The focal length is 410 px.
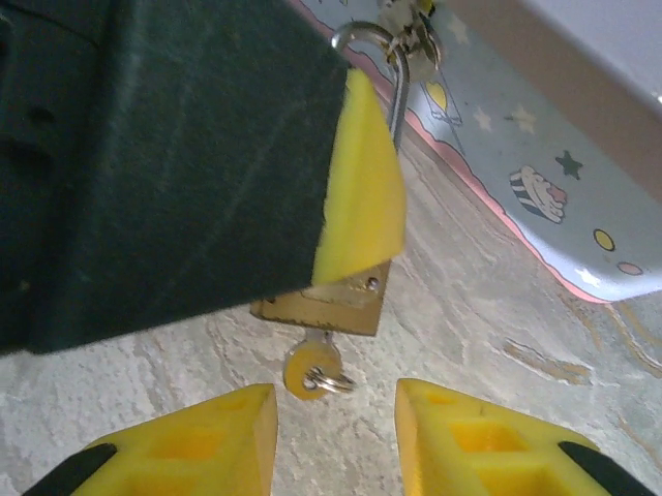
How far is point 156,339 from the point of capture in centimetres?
13.7

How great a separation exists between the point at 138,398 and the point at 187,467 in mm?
87

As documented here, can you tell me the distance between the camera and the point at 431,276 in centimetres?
12.8

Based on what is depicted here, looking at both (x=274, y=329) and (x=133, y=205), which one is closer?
(x=133, y=205)

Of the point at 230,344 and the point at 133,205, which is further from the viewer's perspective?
the point at 230,344

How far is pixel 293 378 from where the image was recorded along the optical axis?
94 millimetres

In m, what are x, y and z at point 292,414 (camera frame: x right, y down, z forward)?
(-0.012, 0.051, 0.124)

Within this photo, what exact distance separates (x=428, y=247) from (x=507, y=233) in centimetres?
2.5

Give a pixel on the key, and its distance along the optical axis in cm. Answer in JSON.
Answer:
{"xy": [309, 369], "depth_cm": 9.5}

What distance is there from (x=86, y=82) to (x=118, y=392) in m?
0.12

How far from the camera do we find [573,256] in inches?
4.28

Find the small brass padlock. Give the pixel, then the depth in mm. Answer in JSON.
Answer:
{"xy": [331, 306], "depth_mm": 88}

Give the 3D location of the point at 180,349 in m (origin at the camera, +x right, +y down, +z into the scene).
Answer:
(-0.051, 0.034, 0.135)

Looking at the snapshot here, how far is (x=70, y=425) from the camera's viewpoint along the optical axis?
0.441ft

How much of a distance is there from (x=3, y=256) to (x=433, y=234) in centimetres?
11.1

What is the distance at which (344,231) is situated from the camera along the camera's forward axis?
63 millimetres

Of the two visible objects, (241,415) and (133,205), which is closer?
(133,205)

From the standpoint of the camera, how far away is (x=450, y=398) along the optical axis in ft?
0.26

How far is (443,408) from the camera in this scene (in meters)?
0.08
